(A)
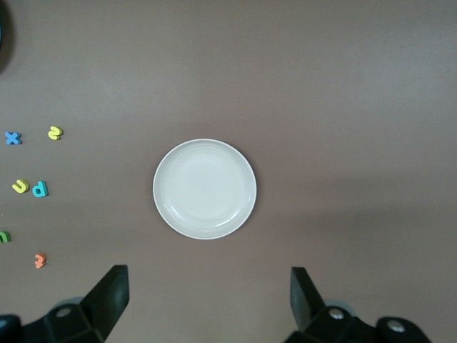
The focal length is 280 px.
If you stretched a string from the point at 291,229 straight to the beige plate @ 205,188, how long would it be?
around 19.1 centimeters
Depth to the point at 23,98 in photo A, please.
around 53.3 centimeters
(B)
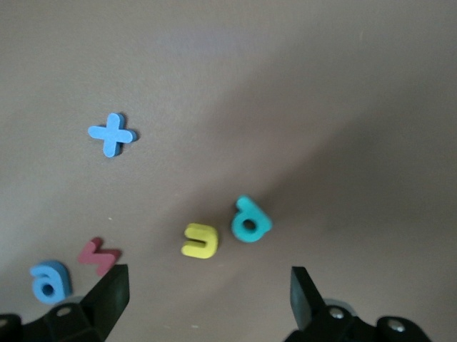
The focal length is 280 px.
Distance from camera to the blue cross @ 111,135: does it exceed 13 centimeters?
yes
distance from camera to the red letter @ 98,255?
around 20.4 centimeters
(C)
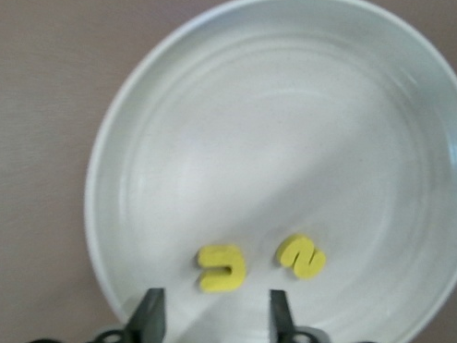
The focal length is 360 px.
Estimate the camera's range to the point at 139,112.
around 16.2 centimeters
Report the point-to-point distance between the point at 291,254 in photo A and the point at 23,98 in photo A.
around 61.5 centimeters
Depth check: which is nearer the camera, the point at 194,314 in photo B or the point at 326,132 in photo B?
the point at 326,132 in photo B
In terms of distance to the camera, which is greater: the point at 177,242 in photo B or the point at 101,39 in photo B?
the point at 177,242 in photo B
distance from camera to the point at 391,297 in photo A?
around 57.7 centimeters
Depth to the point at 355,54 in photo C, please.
around 17.3 centimeters
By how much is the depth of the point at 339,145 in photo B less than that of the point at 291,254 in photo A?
38.0 centimeters
